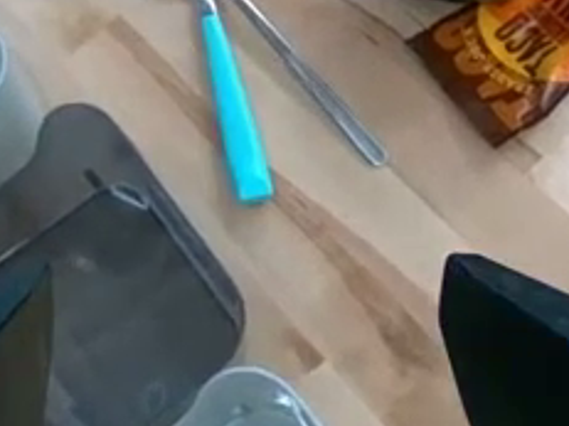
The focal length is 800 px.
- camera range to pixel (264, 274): 40 cm
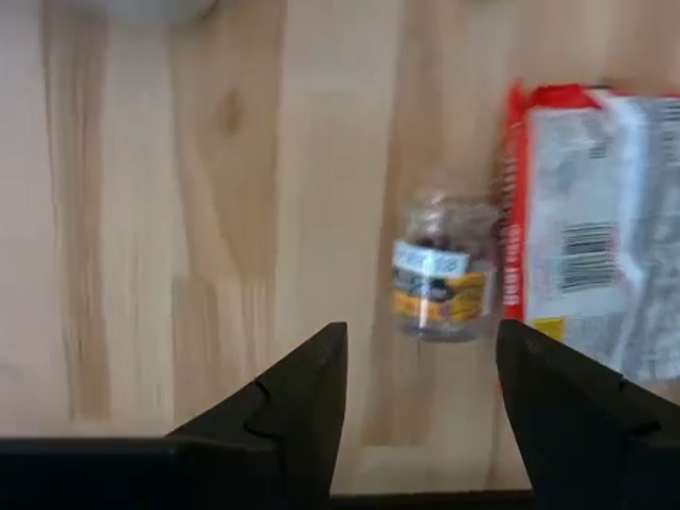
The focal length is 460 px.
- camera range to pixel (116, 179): 19 cm
